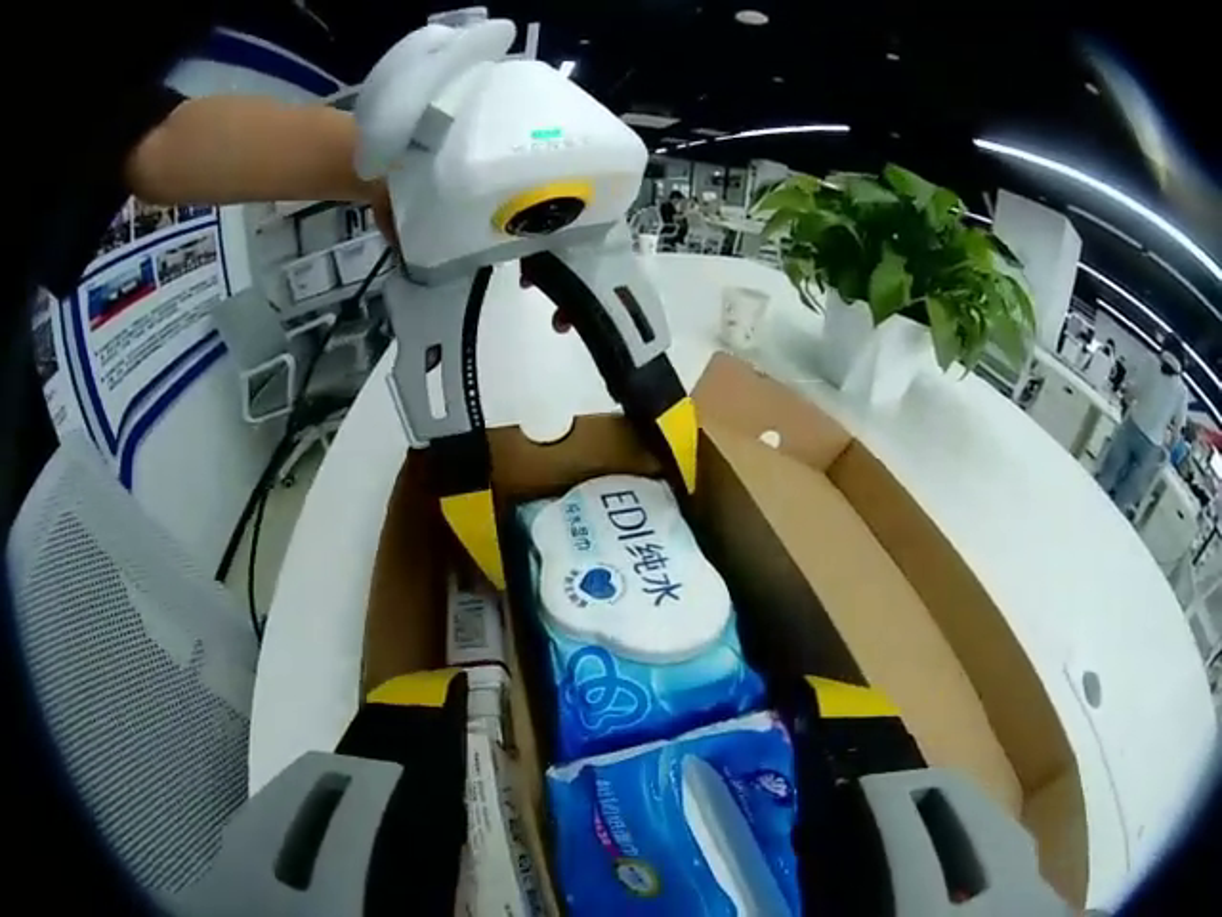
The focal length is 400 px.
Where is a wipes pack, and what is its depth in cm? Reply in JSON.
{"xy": [634, 610], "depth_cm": 14.7}
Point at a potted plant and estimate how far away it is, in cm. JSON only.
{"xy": [875, 249], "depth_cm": 31.7}
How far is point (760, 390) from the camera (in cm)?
23.3
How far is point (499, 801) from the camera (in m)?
0.094
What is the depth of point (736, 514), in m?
0.175
